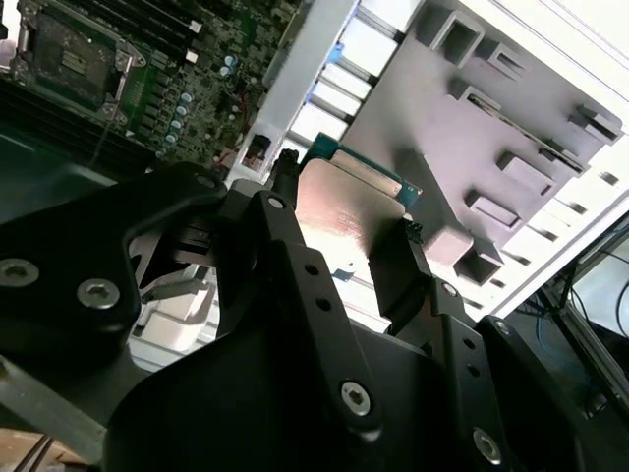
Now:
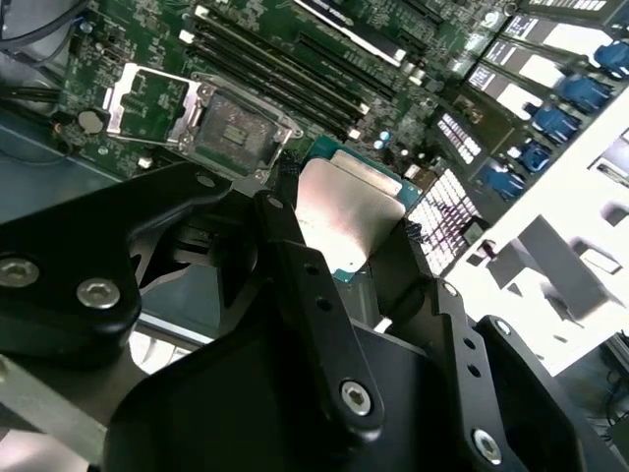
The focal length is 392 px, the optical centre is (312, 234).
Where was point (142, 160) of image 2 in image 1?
out of view
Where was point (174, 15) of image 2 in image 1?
out of view
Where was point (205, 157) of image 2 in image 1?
[49, 90]
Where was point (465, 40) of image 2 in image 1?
out of view
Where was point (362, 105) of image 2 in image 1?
[192, 22]
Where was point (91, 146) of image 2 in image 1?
out of view
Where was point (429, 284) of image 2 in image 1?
on the gripper
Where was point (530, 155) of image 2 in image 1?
hidden
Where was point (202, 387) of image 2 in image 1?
on the gripper
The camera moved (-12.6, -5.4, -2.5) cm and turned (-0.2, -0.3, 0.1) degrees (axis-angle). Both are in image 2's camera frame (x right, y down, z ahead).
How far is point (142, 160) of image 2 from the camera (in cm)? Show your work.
Same point in image 1: out of view, so can't triangulate
Depth by eye ≈ 33.9 cm
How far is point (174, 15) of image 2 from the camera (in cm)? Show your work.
Same point in image 1: out of view, so can't triangulate
Depth by eye ≈ 29.4 cm
